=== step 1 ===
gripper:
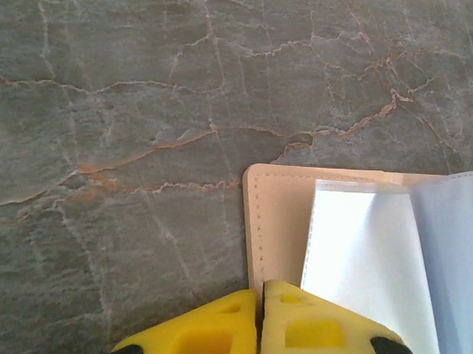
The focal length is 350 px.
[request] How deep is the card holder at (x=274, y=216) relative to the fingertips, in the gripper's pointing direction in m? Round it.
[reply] 0.02 m
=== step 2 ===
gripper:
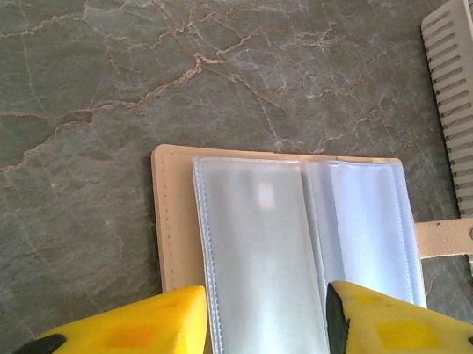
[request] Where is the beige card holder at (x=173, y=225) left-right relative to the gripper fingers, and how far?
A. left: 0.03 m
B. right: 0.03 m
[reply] A
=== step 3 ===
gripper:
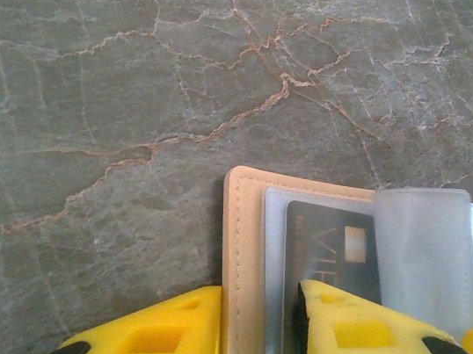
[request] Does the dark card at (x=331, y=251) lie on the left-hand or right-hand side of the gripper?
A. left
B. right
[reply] B
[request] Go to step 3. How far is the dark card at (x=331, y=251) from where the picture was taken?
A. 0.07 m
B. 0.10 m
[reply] B
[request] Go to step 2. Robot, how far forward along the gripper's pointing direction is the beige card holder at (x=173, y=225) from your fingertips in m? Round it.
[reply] 0.03 m
